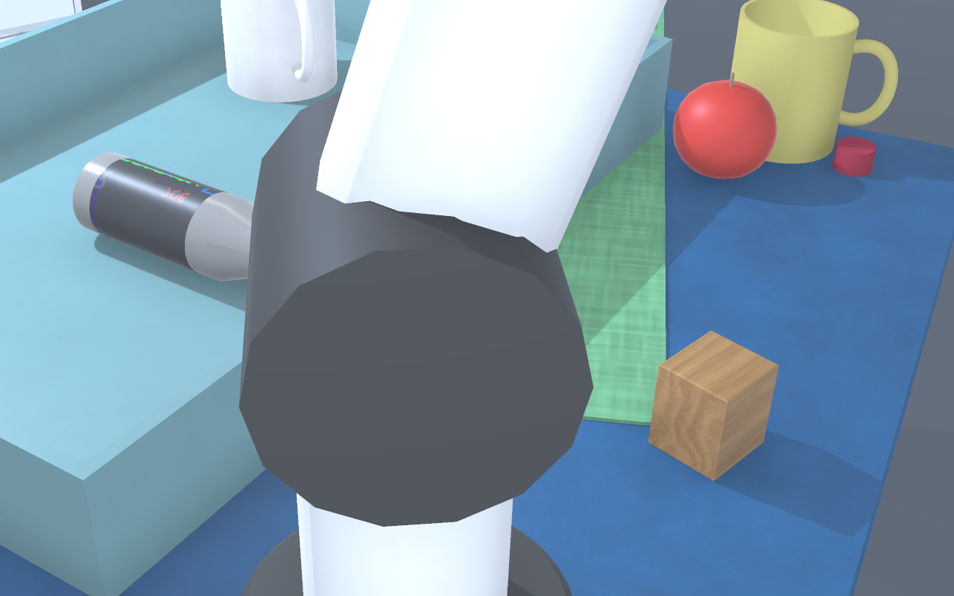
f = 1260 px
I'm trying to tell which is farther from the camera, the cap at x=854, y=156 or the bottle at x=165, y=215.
the cap

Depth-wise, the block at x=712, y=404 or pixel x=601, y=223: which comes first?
the block at x=712, y=404

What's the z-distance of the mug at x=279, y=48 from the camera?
98.6 cm

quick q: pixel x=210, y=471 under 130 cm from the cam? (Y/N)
Y

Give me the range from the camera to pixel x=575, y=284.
80.3 cm

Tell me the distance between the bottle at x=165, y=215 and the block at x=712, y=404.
35.4 cm

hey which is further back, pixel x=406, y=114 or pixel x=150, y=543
pixel x=150, y=543

